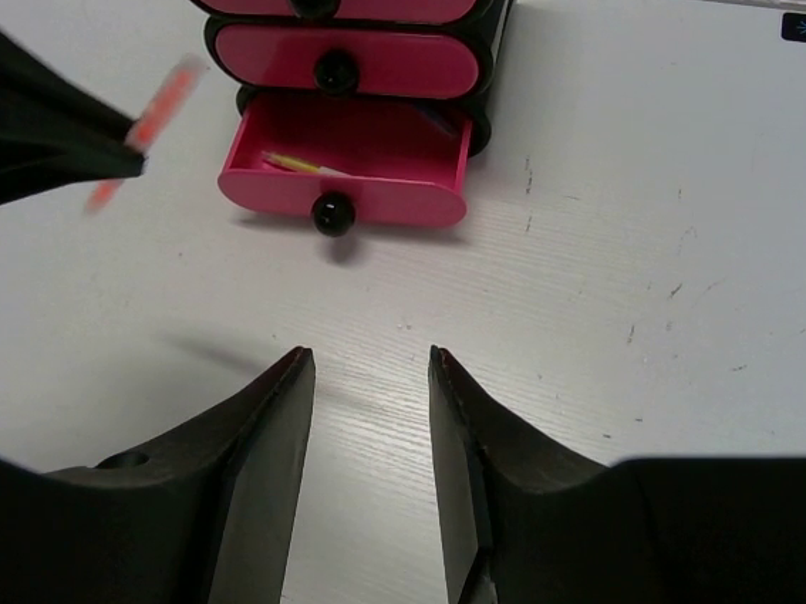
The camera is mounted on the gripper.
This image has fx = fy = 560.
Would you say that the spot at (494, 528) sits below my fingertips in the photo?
yes
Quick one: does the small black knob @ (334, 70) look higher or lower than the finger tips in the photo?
higher
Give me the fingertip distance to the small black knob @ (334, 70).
26.3 centimeters
